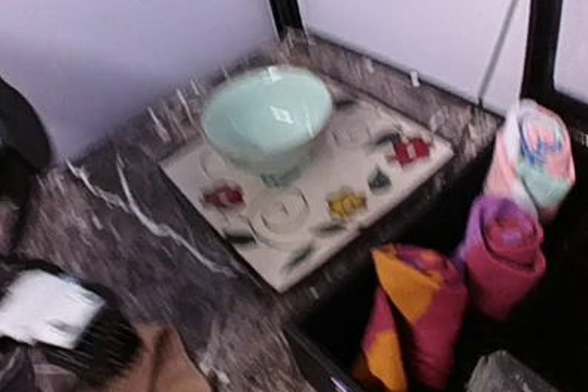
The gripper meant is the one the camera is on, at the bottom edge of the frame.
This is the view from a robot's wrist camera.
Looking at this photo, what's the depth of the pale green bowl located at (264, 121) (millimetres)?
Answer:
480
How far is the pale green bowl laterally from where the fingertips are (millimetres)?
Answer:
right by 3
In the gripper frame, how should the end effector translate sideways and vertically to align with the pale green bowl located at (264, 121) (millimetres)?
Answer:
right by 3 / down by 112
